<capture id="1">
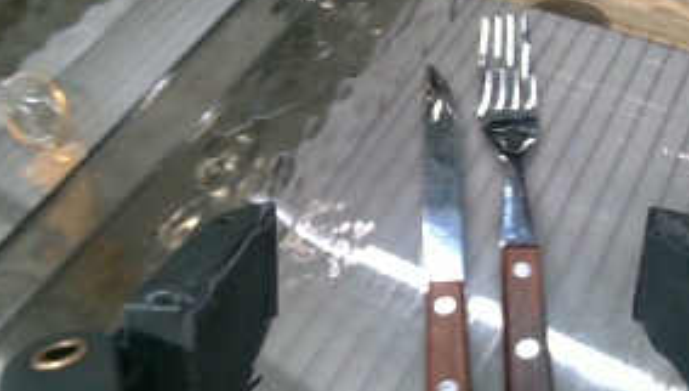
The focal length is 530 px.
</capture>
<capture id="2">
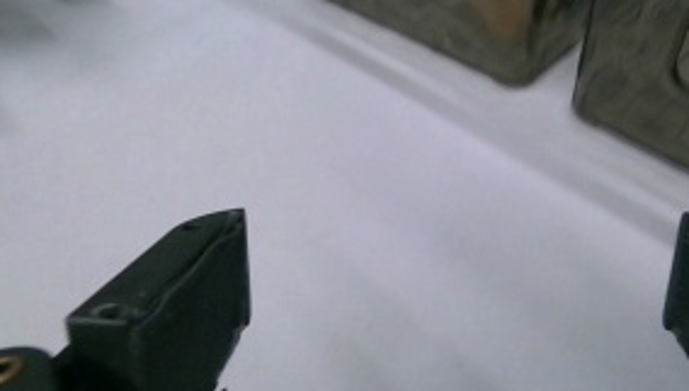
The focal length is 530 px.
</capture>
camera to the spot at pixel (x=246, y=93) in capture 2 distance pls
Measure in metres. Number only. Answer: 0.244
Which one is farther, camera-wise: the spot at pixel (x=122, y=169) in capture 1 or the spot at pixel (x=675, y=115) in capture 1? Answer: spot at pixel (x=675, y=115) in capture 1
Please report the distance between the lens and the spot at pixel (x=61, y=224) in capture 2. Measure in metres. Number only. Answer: 0.211
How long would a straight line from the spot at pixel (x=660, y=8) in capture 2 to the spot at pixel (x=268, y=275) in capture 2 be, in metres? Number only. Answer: 0.145
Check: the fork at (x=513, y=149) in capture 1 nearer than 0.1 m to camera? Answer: no
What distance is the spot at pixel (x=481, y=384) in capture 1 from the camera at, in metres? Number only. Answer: 0.170
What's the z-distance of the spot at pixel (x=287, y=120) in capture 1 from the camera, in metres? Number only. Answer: 0.195
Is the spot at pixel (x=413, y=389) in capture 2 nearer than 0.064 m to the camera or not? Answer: no
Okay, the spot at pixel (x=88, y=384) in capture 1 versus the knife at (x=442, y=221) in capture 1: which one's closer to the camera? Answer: spot at pixel (x=88, y=384) in capture 1
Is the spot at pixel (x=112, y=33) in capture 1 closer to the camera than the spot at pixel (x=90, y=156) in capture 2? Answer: no
